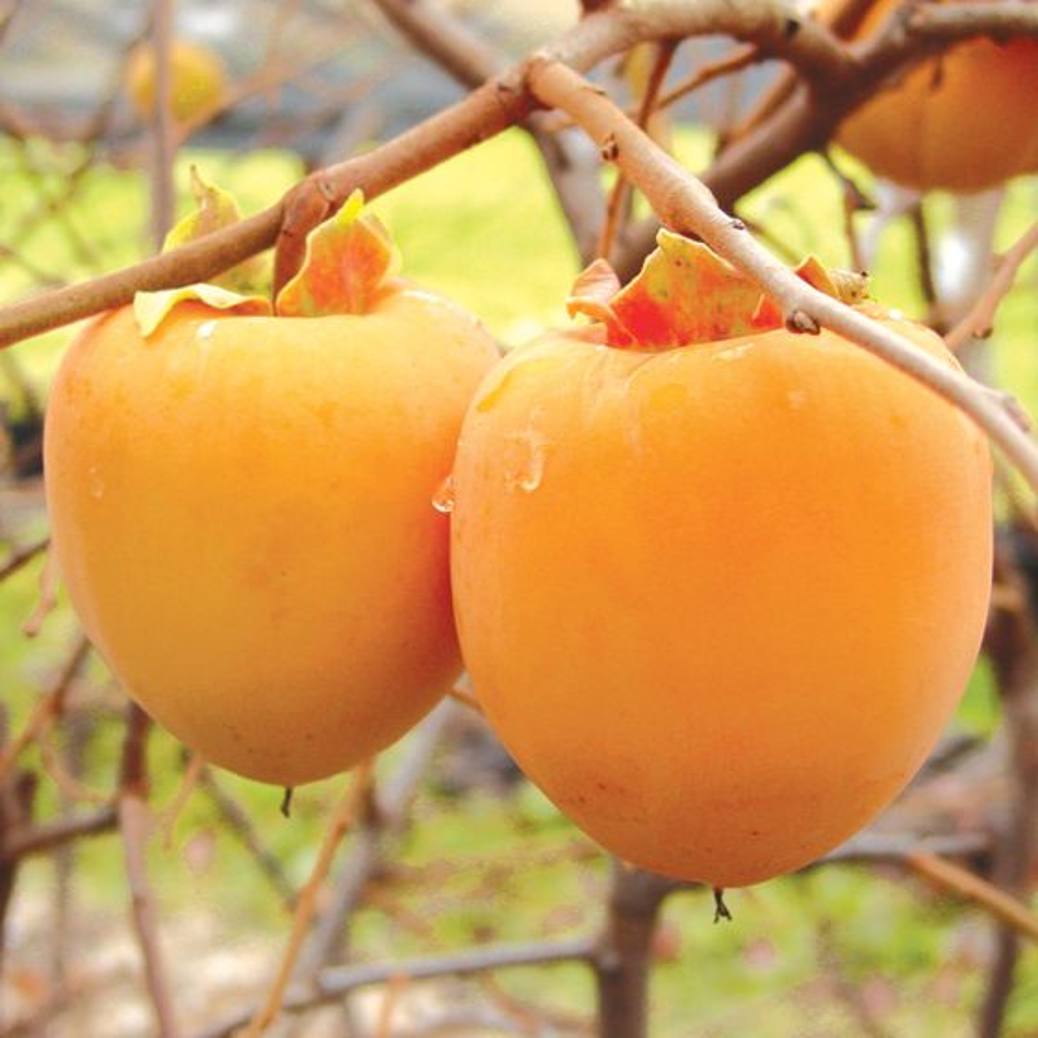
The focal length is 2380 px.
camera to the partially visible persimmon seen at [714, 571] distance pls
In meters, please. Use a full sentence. The z-distance from the camera to the partially visible persimmon seen at [714, 571] is 0.292 meters.
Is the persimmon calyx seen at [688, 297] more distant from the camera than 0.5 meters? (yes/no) no
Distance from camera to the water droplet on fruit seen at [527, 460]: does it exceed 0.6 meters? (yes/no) no
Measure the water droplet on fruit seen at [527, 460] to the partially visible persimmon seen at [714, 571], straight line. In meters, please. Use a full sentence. The Euclidean distance from the water droplet on fruit seen at [527, 460] to the partially visible persimmon seen at [714, 571] measures 0.028 meters.
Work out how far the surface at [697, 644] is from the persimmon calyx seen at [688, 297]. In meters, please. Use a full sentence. The direct distance between the surface at [697, 644] and the persimmon calyx seen at [688, 297] works out to 0.047 meters.
